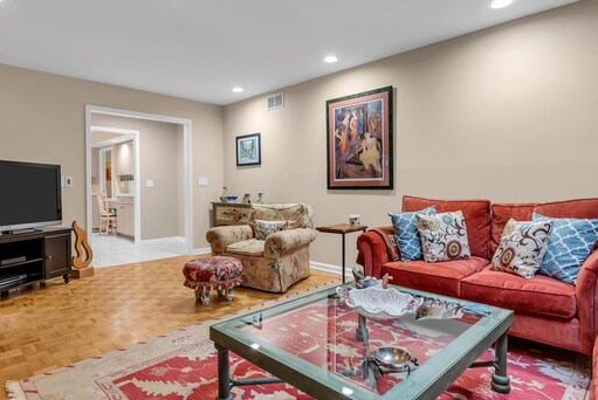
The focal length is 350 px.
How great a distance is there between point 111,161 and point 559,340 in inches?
336

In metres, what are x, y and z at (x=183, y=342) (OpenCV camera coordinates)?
(-0.78, 0.95, 2.36)

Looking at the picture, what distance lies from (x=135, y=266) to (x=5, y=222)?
1.67 metres

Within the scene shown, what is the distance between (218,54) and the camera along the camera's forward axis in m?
3.54

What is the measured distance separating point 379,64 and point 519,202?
1943 millimetres

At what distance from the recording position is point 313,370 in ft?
4.22

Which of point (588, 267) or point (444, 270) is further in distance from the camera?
point (444, 270)

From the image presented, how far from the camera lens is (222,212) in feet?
17.5

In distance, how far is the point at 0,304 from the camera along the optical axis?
3.10m

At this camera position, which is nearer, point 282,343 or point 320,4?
point 282,343

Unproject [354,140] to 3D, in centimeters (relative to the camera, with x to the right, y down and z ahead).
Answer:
(62, -68, 403)

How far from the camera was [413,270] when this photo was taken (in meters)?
2.63

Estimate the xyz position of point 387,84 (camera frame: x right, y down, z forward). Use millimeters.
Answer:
(947, -1242, 3768)

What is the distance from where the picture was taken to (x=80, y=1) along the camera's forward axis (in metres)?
2.42

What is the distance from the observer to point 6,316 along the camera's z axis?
2.81m

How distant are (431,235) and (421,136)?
122cm

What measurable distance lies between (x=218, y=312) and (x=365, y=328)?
62.1 inches

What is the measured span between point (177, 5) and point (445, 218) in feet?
8.71

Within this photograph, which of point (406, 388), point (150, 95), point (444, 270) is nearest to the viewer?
point (406, 388)

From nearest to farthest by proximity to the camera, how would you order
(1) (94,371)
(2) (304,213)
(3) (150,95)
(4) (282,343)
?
1. (4) (282,343)
2. (1) (94,371)
3. (2) (304,213)
4. (3) (150,95)

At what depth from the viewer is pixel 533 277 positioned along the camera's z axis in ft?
7.61

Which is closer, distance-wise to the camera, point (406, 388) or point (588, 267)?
point (406, 388)

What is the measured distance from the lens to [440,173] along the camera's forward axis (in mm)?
3475
